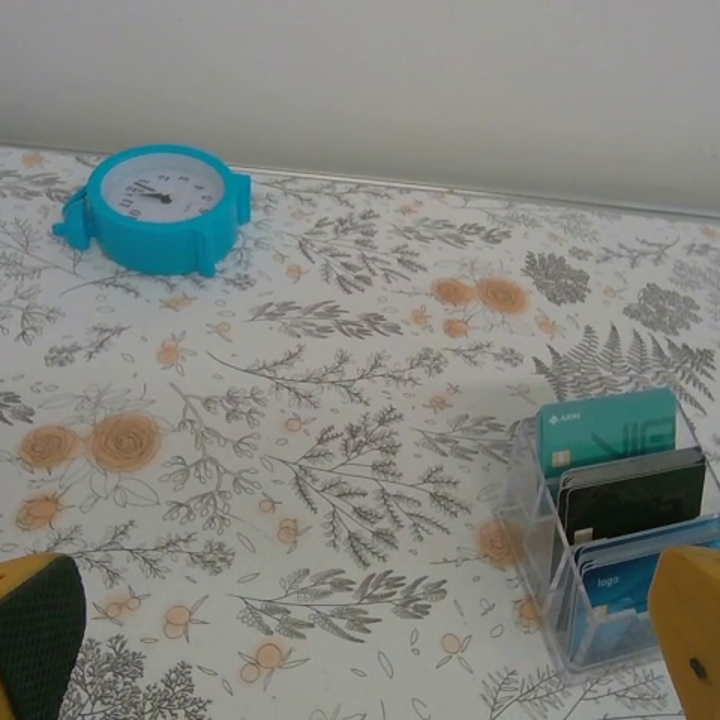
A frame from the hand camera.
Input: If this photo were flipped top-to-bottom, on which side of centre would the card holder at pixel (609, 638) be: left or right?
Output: right
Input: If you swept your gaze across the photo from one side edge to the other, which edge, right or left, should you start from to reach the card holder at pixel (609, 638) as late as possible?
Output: left
